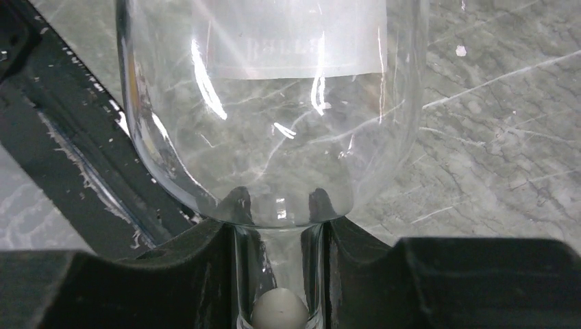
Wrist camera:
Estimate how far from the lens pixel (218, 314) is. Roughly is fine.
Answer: 8 centimetres.
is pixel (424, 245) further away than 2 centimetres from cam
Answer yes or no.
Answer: Yes
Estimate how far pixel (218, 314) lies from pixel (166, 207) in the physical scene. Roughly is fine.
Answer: Looks like 20 centimetres.
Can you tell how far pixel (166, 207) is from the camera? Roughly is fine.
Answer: Looks like 26 centimetres.
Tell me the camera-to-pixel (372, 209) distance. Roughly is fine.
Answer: That's 23 centimetres.
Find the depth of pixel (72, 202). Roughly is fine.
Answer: Looks like 27 centimetres.
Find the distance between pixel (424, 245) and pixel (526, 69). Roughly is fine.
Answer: The distance is about 23 centimetres.
